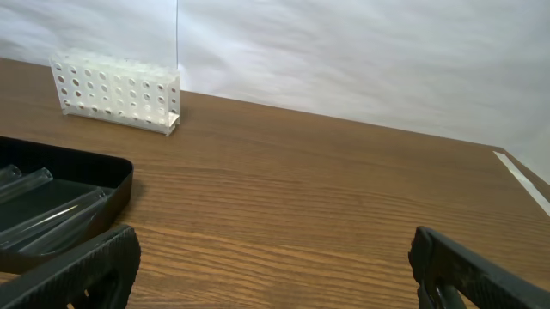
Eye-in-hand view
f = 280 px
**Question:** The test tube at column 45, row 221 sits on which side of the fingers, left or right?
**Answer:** Left.

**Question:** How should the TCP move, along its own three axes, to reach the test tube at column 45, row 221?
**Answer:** 23.5 cm to the left / 11.9 cm down / 14.1 cm forward.

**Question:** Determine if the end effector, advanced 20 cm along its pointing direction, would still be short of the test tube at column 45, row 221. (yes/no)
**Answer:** No.

